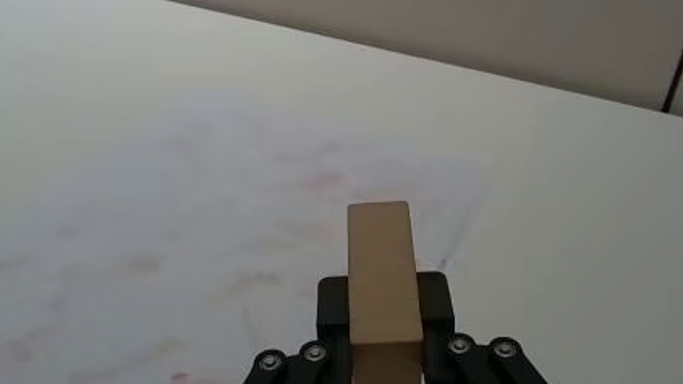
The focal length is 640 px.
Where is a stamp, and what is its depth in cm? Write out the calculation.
Location: (384, 284)
Opposite edges: (348, 304), (419, 300)
Size in pixels = sqrt((419 - 348)**2 + (304 - 300)**2) = 71 px
Physical size ~ 1.8 cm
Depth = focal length * physical size / size in pixels = 640 * 1.8 / 71 = 16.2 cm
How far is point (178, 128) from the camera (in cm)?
38.6
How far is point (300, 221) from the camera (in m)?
0.326
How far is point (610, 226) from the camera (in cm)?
33.0
